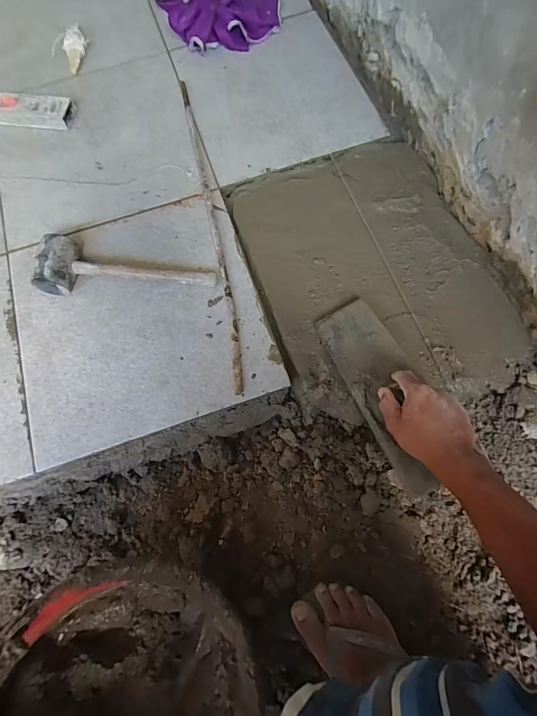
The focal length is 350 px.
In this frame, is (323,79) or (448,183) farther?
(323,79)

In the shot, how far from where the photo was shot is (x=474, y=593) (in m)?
0.502

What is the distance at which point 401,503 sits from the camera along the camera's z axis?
53.2 centimetres

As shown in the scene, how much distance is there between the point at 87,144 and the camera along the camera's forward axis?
27.85 inches

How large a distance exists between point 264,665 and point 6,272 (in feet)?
2.478

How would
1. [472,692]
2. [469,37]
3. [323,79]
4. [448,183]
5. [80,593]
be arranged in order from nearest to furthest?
[472,692], [80,593], [469,37], [448,183], [323,79]

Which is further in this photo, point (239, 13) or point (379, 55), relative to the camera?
point (239, 13)

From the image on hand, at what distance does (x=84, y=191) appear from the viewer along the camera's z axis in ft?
2.192

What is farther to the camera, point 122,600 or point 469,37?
point 469,37

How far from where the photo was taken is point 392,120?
2.243 feet

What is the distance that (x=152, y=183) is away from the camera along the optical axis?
66.5 centimetres

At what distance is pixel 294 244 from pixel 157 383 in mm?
337

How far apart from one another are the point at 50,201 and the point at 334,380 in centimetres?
62.7

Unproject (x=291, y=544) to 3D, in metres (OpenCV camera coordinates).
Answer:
(0.035, 0.284, 0.531)

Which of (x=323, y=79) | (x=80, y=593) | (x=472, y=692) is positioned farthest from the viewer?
(x=323, y=79)

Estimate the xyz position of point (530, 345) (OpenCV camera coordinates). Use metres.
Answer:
(0.413, -0.020, 0.548)

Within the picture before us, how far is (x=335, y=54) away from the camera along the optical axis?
75.6 centimetres

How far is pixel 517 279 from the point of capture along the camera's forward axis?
538 mm

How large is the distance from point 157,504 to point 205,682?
230mm

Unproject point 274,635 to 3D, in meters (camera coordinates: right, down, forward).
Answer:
(0.009, 0.396, 0.498)

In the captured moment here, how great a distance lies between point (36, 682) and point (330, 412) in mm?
452

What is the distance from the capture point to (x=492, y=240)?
1.821ft

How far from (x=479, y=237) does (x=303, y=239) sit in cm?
29.7
